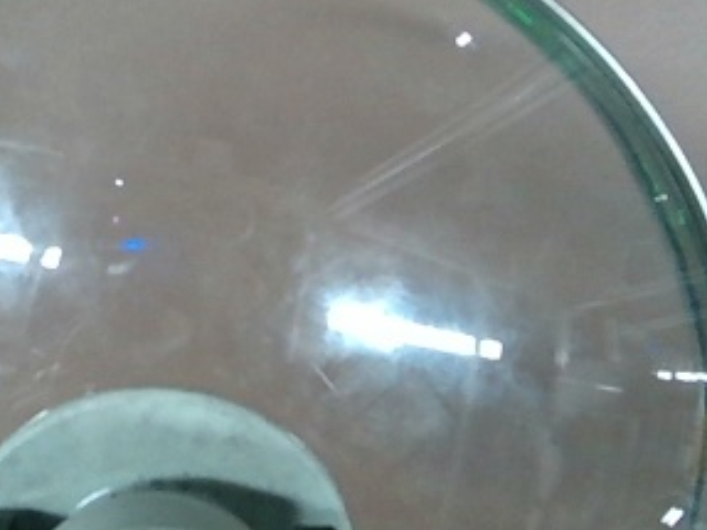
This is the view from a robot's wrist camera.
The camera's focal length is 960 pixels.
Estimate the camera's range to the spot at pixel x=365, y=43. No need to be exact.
Around 300 millimetres

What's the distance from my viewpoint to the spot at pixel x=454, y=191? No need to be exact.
Around 300 millimetres

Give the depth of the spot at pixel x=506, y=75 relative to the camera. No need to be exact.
Around 305 millimetres

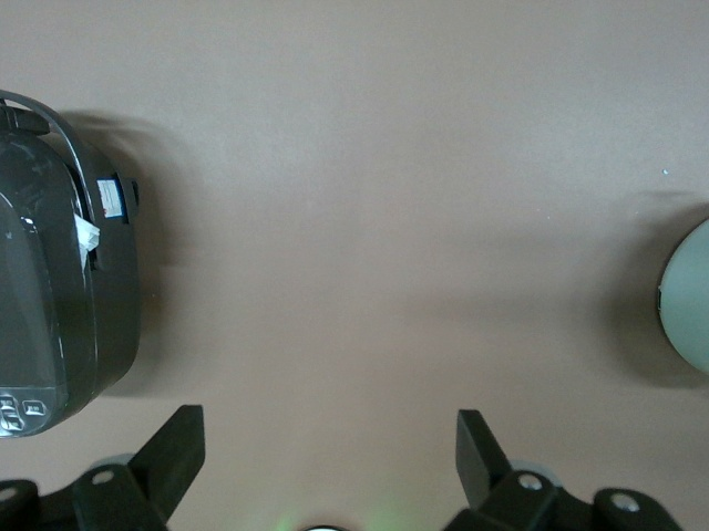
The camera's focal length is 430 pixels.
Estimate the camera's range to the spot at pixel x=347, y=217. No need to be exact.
Around 592 millimetres

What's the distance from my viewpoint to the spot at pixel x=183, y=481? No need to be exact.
Around 133 millimetres

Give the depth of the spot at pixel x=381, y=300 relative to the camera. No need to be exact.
Around 613 millimetres

